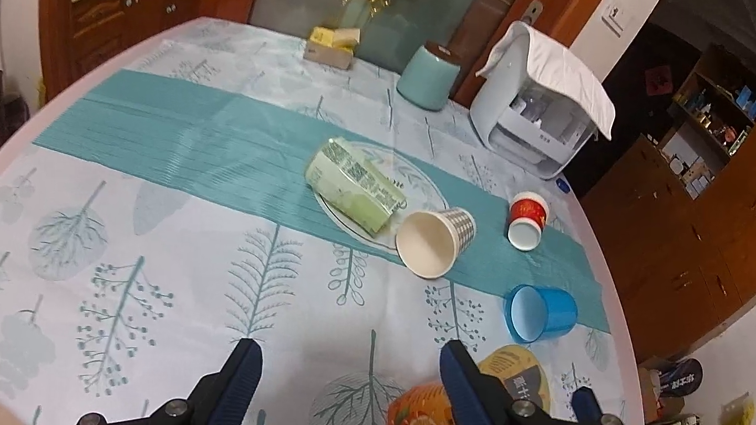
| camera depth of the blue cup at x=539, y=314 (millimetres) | 426 |
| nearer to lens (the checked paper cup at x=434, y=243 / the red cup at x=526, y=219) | checked paper cup |
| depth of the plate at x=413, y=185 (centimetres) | 58.9 |
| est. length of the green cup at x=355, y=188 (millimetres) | 135 |
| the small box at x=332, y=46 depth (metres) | 0.749 |
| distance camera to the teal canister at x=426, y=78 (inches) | 30.1 |
